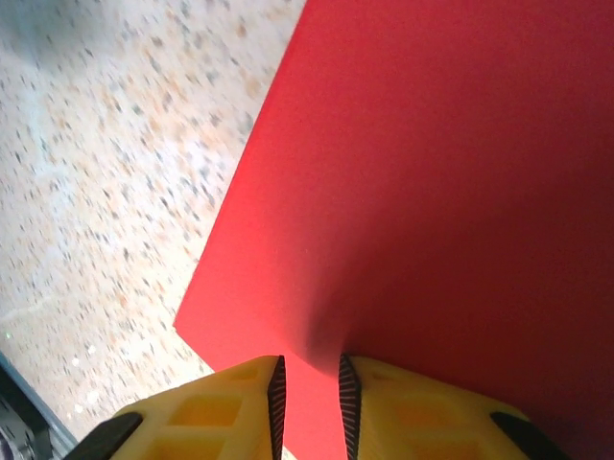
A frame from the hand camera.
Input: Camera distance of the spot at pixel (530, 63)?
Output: 5.2 centimeters or so.
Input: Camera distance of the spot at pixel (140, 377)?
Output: 16.1 centimeters or so.
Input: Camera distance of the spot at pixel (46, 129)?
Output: 13.7 centimeters or so.
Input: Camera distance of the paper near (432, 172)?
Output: 6.6 centimeters or so.
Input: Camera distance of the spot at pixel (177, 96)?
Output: 9.5 centimeters or so.
